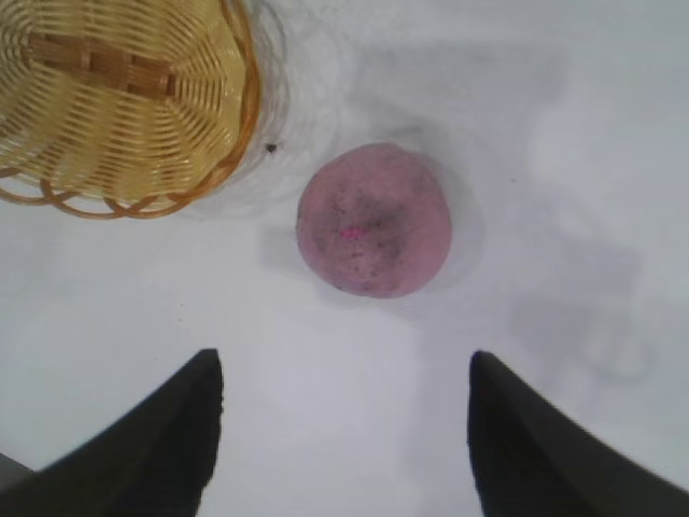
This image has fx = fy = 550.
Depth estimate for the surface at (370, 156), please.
Close to 8.3 inches.
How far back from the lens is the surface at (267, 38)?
9.3 inches, roughly.
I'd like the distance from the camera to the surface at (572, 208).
The camera is 9.0 inches from the surface at (572, 208).
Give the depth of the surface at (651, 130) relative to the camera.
8.5 inches.
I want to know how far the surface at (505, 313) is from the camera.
9.6 inches, roughly.
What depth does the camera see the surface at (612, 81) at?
The depth is 8.5 inches.
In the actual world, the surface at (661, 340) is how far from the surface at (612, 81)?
Roughly 4.3 inches in a straight line.
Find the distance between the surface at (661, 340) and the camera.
The depth is 9.2 inches.
